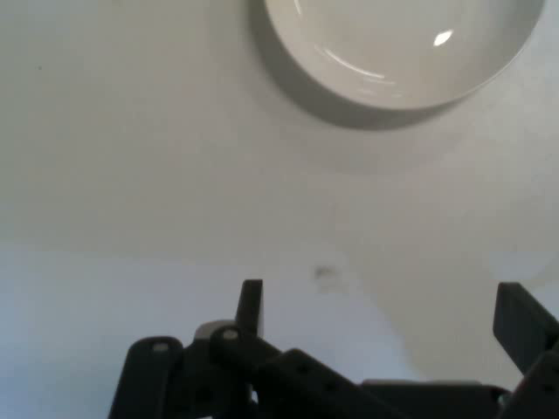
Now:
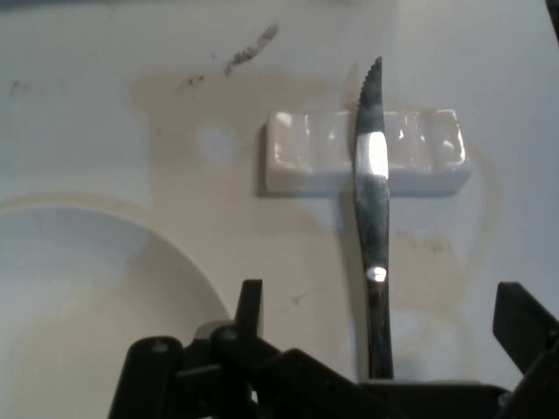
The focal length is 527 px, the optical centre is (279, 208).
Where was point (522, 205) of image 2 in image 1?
out of view
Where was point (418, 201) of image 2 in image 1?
out of view
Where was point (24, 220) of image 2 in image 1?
out of view
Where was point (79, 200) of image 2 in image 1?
out of view
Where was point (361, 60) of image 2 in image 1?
out of view
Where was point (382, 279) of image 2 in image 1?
out of view
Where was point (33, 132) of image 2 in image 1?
out of view
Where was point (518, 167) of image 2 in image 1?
out of view
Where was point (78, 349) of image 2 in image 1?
out of view
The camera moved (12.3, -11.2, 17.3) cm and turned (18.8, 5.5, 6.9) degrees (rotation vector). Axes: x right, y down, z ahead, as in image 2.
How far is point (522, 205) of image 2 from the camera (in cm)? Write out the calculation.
In image 1: out of view, so can't triangulate
Depth by eye ≈ 28.1 cm
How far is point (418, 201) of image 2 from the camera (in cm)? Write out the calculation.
In image 1: out of view, so can't triangulate
Depth by eye ≈ 27.9 cm
